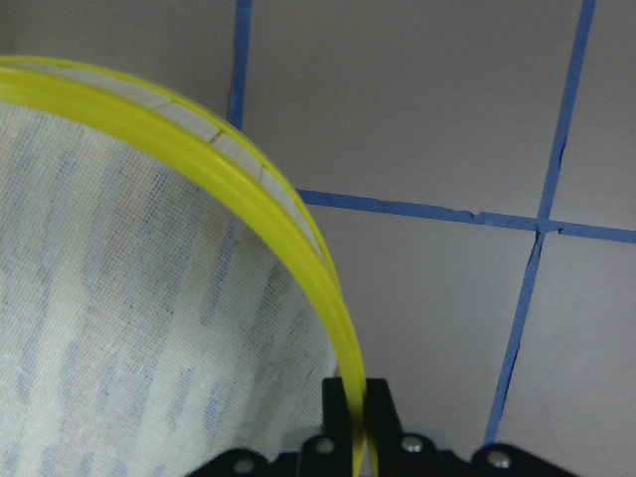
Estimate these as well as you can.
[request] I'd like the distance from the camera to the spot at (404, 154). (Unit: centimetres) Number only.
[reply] 33.0
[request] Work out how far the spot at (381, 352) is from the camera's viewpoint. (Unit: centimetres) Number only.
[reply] 36.2
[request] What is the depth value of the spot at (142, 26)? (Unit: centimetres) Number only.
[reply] 29.6
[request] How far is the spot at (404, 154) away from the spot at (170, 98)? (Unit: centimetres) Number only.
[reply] 23.1
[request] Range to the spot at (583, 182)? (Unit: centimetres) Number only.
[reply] 34.7
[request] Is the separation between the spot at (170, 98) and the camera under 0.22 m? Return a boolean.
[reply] True
